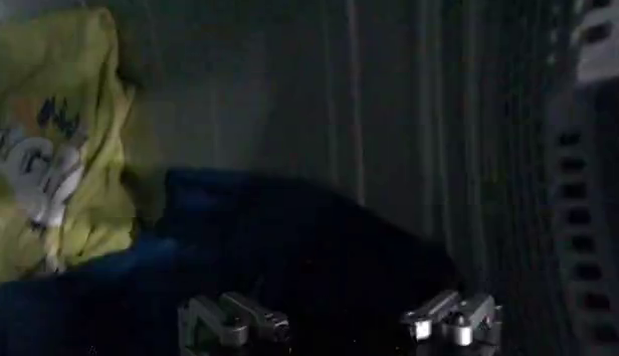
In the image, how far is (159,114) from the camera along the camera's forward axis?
28.7cm

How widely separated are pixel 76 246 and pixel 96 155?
0.08 meters

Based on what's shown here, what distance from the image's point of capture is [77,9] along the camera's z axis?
287 millimetres

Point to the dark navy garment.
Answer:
(294, 243)

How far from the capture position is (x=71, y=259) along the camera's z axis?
27.7cm

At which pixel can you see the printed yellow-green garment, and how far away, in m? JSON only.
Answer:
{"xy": [52, 144], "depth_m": 0.296}

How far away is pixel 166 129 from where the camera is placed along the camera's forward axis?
0.941 ft

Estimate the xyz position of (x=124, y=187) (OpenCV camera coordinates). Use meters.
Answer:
(-0.168, 0.009, 0.301)

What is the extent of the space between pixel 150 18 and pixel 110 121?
94 mm

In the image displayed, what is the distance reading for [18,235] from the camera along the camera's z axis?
0.956 ft

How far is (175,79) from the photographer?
27.2 centimetres

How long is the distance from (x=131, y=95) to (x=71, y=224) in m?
0.12

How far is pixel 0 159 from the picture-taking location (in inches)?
12.08

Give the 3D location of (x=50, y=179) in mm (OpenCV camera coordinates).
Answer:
(-226, 1, 291)

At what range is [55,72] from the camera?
28.8 centimetres
